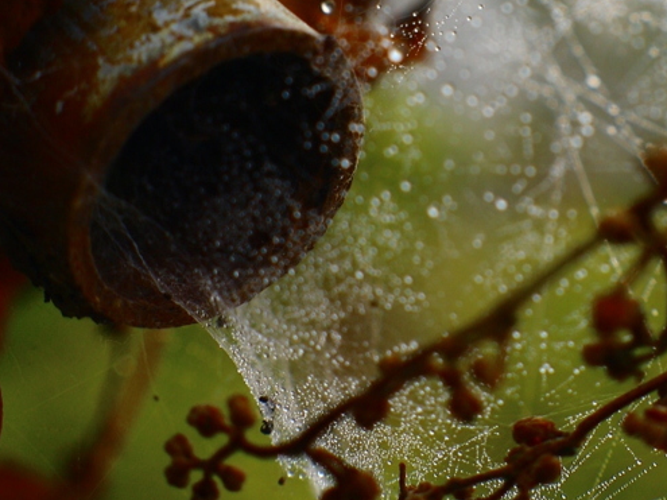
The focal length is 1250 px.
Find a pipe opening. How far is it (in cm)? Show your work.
Pixel: (225, 181)
Edge pixels: (111, 287), (342, 80)
Size in the image = √((342 - 111)² + (287 - 80)²) = 310 px
Physical size ≈ 4.0 cm
Depth = focal length · physical size / size in the image = 1250 · 4.0 / 310 = 16.1 cm
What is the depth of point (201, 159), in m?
0.169
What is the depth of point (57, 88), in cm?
13.5
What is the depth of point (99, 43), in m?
0.136
